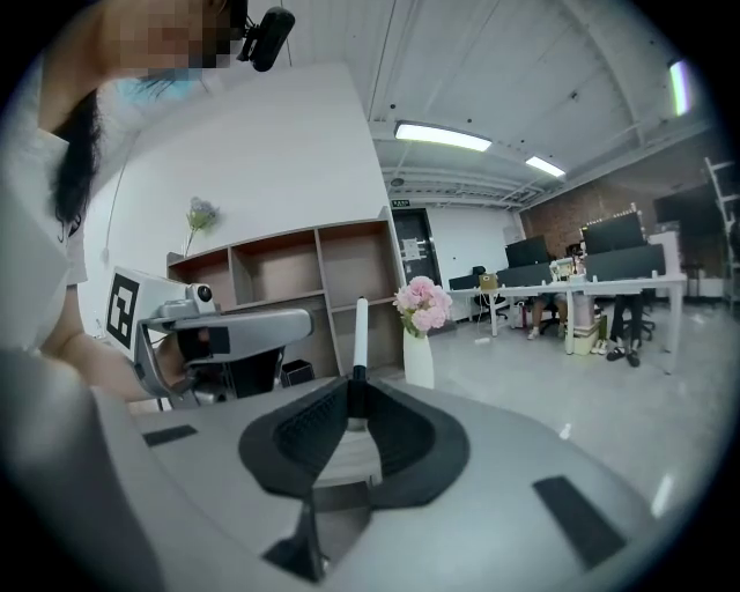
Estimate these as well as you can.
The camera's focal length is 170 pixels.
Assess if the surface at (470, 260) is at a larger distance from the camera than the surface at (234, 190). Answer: yes
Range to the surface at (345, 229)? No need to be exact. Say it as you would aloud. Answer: twenty-three inches
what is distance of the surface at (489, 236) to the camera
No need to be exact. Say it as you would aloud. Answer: one hundred thirty-nine inches
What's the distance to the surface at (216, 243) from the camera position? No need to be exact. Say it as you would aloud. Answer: twenty-four inches
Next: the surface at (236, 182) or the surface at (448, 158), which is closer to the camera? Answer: the surface at (236, 182)
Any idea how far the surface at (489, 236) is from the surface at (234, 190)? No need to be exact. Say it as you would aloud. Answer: one hundred eighty-six inches
